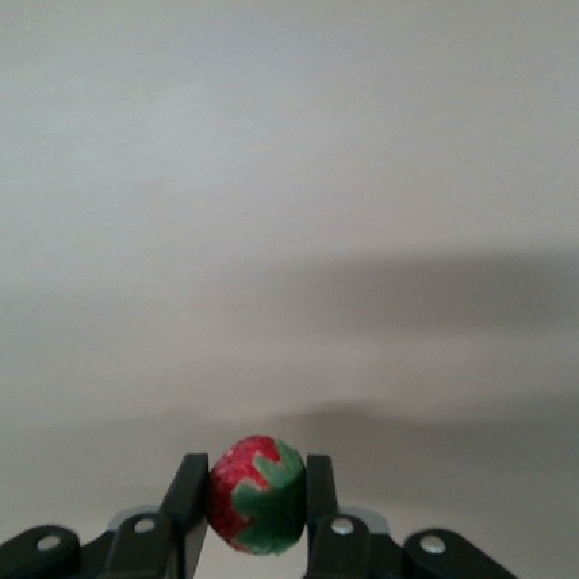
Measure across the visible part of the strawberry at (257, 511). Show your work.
Actual span ≈ 3.1 cm
Endpoints: (257, 436), (257, 555)
Span in the image = 555 - 436 = 119 px
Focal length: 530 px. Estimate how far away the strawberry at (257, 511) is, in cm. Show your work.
Distance = focal length · actual span / span in the image = 530 · 3.1 / 119 = 13.8 cm
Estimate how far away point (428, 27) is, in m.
0.18
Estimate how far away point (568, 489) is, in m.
0.20
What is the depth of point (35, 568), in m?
0.10
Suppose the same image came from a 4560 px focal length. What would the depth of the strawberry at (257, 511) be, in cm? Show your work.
Distance = focal length · actual span / span in the image = 4560 · 3.1 / 119 = 118.8 cm
